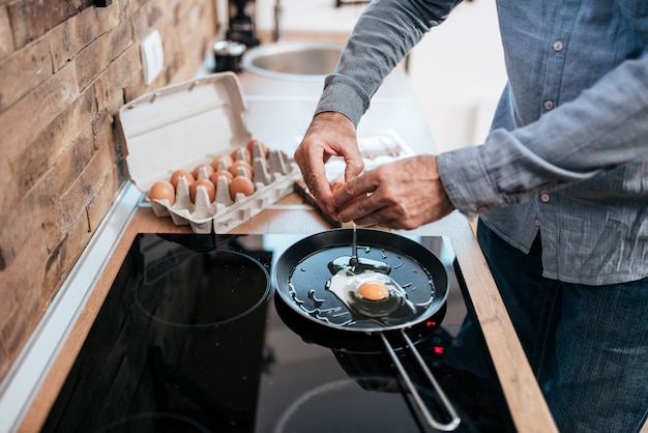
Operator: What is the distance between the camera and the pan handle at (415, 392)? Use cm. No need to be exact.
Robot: The pan handle at (415, 392) is at a depth of 113 centimetres.
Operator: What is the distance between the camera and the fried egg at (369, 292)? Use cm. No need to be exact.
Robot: The fried egg at (369, 292) is at a depth of 128 centimetres.
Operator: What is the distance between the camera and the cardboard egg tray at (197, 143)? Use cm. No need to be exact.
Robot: The cardboard egg tray at (197, 143) is at a depth of 166 centimetres.
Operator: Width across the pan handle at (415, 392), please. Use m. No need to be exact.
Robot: The pan handle at (415, 392) is roughly 0.03 metres across.
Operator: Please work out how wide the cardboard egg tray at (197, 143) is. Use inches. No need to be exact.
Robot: The span of the cardboard egg tray at (197, 143) from edge to edge is 9 inches.
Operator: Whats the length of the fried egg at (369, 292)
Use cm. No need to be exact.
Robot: Tip to tip, the fried egg at (369, 292) measures about 12 centimetres.
